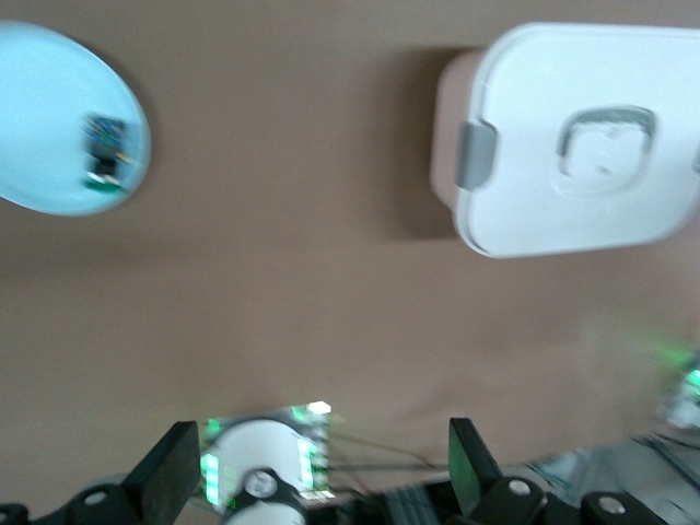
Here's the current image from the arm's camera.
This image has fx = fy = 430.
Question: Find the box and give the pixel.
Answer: 580,142

